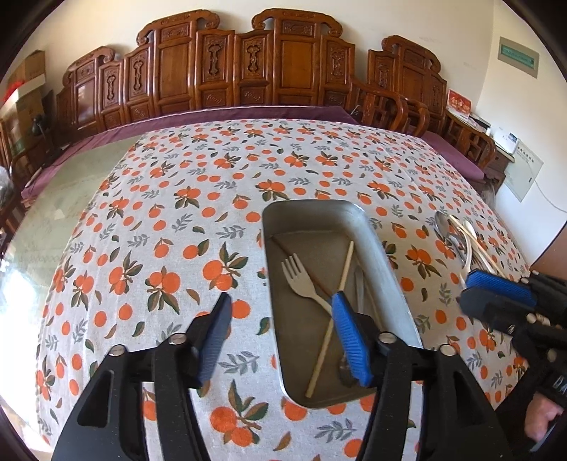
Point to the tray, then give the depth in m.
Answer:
(371, 264), 0.235 m

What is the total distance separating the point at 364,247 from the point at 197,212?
0.235 meters

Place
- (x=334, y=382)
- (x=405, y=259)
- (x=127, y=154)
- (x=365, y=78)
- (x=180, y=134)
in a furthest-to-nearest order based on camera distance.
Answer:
(x=365, y=78) → (x=180, y=134) → (x=127, y=154) → (x=405, y=259) → (x=334, y=382)

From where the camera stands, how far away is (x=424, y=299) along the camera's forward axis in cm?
23.1

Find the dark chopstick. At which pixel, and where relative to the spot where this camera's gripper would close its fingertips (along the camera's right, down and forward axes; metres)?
[318,283], offset (0.039, 0.013, 0.109)

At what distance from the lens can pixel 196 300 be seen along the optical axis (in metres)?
0.217

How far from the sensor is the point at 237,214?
0.997 feet

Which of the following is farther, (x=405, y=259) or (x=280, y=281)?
(x=405, y=259)

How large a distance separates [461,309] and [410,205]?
0.695ft

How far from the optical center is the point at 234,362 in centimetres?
17.8

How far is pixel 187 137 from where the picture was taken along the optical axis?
48.1 cm

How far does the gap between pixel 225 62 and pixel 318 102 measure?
1.935 feet

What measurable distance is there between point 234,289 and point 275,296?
0.045m

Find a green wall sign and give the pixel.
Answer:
[518,57]

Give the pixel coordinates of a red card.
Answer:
(460, 105)

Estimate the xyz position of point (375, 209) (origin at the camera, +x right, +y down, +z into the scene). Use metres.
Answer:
(0.153, -0.053, 0.336)

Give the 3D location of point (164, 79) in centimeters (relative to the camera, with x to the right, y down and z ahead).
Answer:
(-68.7, -93.2, 85.9)

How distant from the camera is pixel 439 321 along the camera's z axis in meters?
0.211

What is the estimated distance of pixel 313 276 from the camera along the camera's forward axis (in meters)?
0.245

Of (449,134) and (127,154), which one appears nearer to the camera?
(127,154)

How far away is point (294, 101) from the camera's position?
106.7cm
